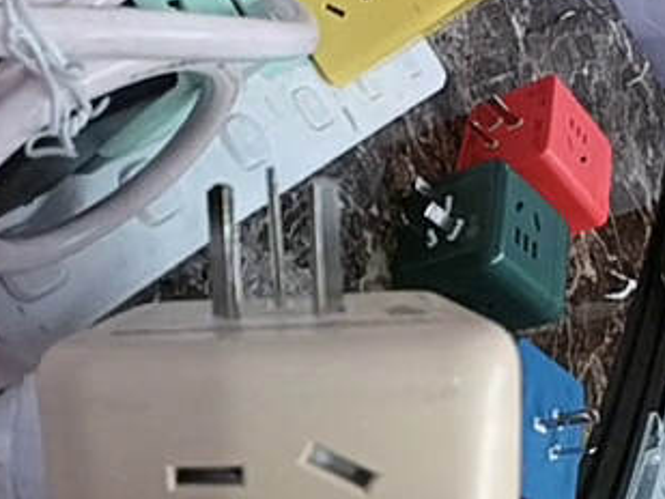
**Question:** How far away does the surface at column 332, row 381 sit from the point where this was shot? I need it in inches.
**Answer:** 3 inches

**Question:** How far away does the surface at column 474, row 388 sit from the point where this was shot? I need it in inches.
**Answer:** 3 inches

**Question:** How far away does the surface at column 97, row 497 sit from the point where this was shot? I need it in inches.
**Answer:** 3 inches

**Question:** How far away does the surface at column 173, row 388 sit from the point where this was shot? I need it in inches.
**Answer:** 3 inches

